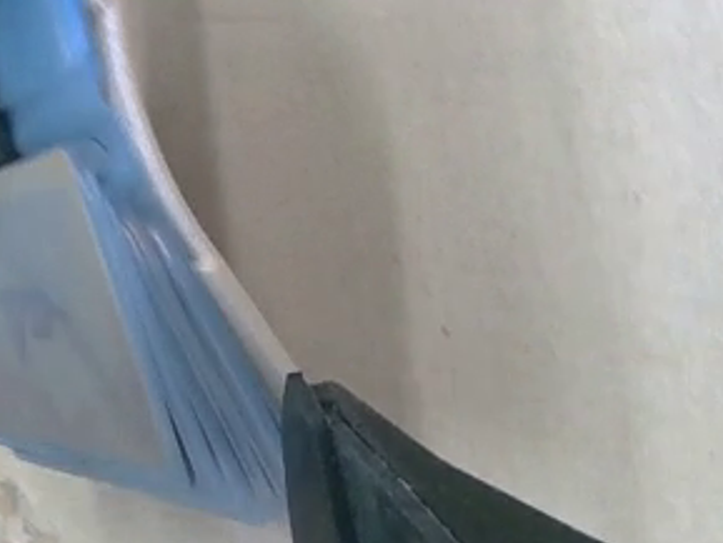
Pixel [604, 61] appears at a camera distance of 242 millimetres.
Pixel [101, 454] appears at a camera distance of 189 millimetres.
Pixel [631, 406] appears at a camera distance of 230 millimetres.
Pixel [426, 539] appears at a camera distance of 90 millimetres.
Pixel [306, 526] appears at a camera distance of 135 millimetres.
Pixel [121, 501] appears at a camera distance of 275 millimetres.
